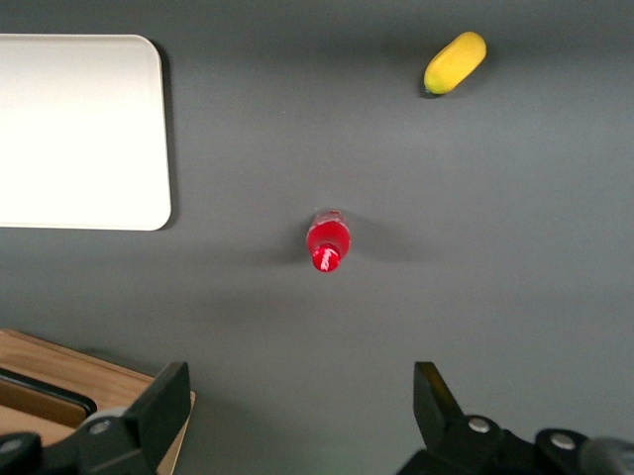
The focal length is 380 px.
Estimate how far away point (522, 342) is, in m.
0.584
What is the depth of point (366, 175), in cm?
53.9
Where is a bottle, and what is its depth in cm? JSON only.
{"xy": [329, 233], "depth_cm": 41.5}
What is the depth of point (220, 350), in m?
0.609
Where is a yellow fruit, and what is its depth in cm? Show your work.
Position in the image: (461, 56)
Edges: (441, 50), (467, 76)
Size in pixels = √((467 − 441)² + (76 − 50)²) = 37 px
Physical size ≈ 4.5 cm
Distance = focal length × physical size / size in pixels = 380 × 4.5 / 37 = 46.2 cm
